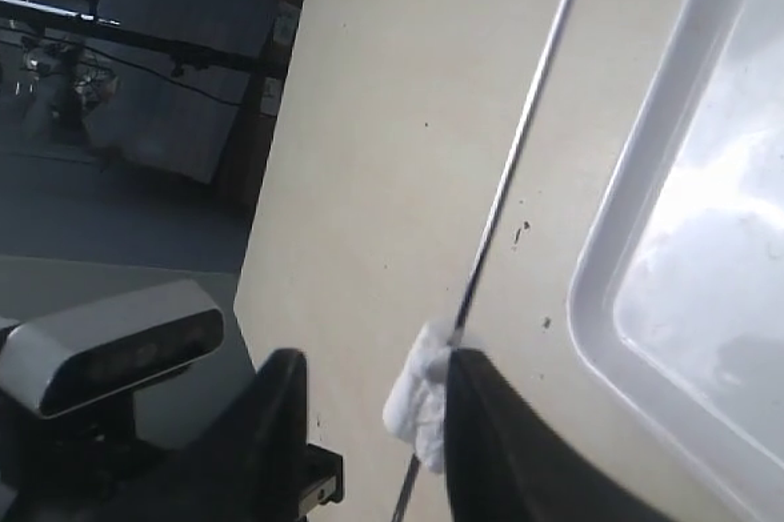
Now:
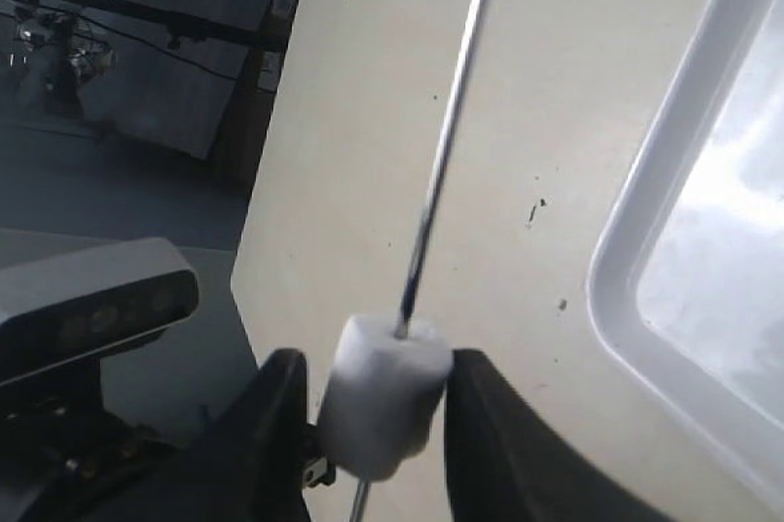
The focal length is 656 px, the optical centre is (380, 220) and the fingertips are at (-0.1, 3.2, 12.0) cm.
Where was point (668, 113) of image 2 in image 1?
[636, 142]
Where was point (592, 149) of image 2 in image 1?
[571, 175]
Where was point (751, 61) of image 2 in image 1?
[711, 92]
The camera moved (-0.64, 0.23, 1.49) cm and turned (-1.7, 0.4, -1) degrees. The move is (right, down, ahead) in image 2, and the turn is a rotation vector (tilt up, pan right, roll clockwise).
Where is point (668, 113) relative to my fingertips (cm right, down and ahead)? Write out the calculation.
Match in image 1: (636, 142)
Lens distortion: small
Without the rotation = (636, 142) rotated by (1.7, -0.4, 1) degrees = (633, 127)
Disparity in x = 633 - 668 = -35 px
Pixels from centre = 633 - 380 = 253 px
Depth = (focal length * move right - pixels from centre * move ahead) / disparity = (656 * (-0.64) - 253 * 1.49) / (-35) = (-419.84 - 376.97) / (-35) = -796.81 / (-35) = 22.8 cm
Right of the camera = (x - centre x) * depth / focal length = (668 - 380) * 22.8 / 656 = 10.0 cm
Down from the camera = (y - centre y) * depth / focal length = (113 - 220) * 22.8 / 656 = -3.7 cm
Offset = (right, down, depth) - fingertips = (10.0, -3.7, 22.8) - (-0.1, 3.2, 12.0) = (10.1, -6.9, 10.8) cm
Would closing now pinch that exact spot? no
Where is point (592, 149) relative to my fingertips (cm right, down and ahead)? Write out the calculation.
Match in image 1: (571, 175)
Lens distortion: small
Without the rotation = (571, 175) rotated by (1.7, -0.4, 1) degrees = (567, 159)
Disparity in x = 567 - 592 = -25 px
Pixels from centre = 567 - 380 = 187 px
Depth = (focal length * move right - pixels from centre * move ahead) / disparity = (656 * (-0.64) - 187 * 1.49) / (-25) = (-419.84 - 278.63) / (-25) = -698.47 / (-25) = 27.9 cm
Right of the camera = (x - centre x) * depth / focal length = (592 - 380) * 27.9 / 656 = 9.0 cm
Down from the camera = (y - centre y) * depth / focal length = (149 - 220) * 27.9 / 656 = -3.0 cm
Offset = (right, down, depth) - fingertips = (9.0, -3.0, 27.9) - (-0.1, 3.2, 12.0) = (9.1, -6.2, 15.9) cm
Would closing now pinch that exact spot? no
